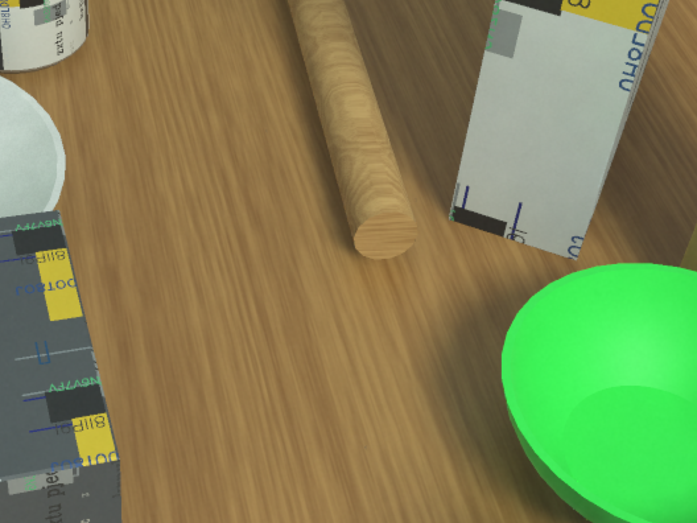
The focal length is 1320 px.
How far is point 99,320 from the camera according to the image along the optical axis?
473mm

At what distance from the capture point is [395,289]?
0.499 meters

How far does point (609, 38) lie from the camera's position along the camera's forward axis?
452 millimetres

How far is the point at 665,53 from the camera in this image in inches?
24.85

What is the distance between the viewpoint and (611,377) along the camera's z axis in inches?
18.54

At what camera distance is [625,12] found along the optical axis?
44.4cm

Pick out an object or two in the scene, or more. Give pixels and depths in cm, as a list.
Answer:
- bowl (677, 408): 46.6 cm

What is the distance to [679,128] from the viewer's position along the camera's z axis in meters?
0.590

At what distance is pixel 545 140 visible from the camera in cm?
48.9
